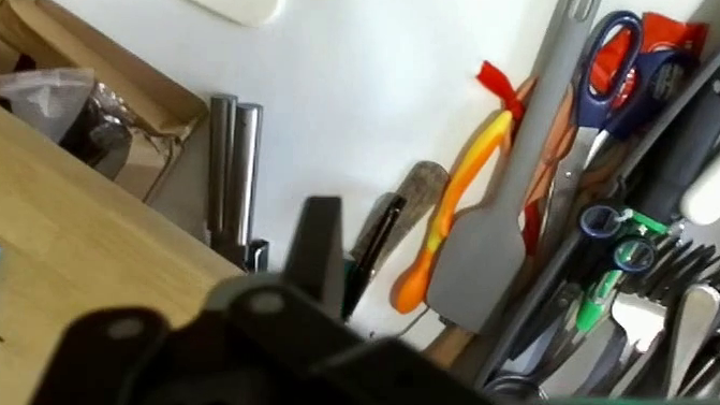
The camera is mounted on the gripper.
the depth at the orange utensil at (451, 210)?
547 mm
Is the grey spatula at (494, 242) nearer to the camera than the surface at (305, 278), or the other way round?
the surface at (305, 278)
Can you measure the surface at (717, 222) to the orange utensil at (451, 210)?
176 mm
The surface at (554, 188) from the surface at (172, 181), distance?
274 mm
